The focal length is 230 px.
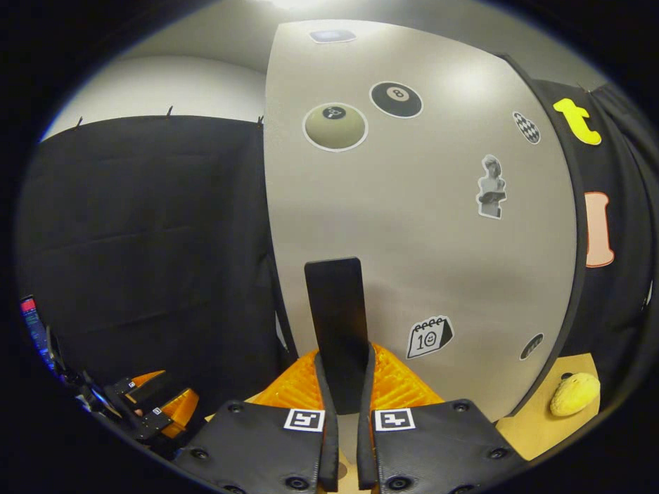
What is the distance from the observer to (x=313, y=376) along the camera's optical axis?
101 mm

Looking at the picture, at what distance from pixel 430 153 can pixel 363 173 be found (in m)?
0.061

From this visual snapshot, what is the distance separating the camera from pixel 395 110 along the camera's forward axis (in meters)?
0.151

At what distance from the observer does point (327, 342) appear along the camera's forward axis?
120 mm

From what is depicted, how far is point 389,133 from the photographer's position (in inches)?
5.93

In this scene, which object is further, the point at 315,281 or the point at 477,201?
the point at 477,201

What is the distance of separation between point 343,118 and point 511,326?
0.874 ft

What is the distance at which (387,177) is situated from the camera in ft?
0.493

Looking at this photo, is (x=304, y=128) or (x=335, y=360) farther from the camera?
(x=304, y=128)

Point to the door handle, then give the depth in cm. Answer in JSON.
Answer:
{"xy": [335, 326], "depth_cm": 11.9}

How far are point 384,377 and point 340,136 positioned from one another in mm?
185

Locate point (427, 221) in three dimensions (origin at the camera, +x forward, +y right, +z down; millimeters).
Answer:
(151, 71, -22)

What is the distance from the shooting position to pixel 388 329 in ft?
0.525

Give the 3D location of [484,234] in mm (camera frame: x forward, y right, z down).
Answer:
(151, 126, -13)

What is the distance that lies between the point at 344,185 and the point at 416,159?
6.1 centimetres

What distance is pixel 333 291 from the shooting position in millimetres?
118

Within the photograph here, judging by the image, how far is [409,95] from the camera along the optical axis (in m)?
0.148
